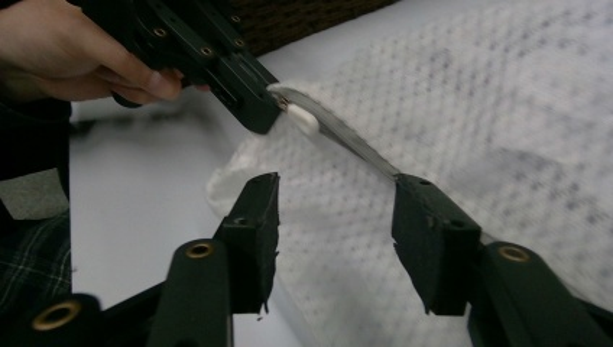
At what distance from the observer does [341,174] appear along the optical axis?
0.167 meters

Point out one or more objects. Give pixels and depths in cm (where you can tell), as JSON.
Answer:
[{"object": "mesh", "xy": [470, 109]}, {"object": "zipper strip", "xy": [353, 145], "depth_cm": 15.7}]

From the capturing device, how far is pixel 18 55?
0.191 meters

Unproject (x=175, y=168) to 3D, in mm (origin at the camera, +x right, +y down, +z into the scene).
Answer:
(-94, -4, 227)

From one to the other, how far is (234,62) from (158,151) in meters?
0.114

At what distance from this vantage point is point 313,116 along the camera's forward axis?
15.8 cm

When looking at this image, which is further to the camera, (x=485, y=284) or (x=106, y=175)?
(x=106, y=175)

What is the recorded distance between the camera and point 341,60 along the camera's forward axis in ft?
0.960

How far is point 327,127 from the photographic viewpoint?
0.159 meters

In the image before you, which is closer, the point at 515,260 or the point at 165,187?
the point at 515,260

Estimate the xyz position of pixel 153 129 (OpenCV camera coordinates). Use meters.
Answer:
(-0.130, -0.038, 0.268)

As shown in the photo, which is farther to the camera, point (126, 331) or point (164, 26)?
point (164, 26)

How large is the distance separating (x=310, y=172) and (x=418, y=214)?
0.318 feet

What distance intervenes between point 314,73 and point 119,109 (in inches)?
7.53

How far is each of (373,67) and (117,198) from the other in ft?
0.616

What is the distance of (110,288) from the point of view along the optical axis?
0.168m

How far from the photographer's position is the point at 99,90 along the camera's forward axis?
227 millimetres

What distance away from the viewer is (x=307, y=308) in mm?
142
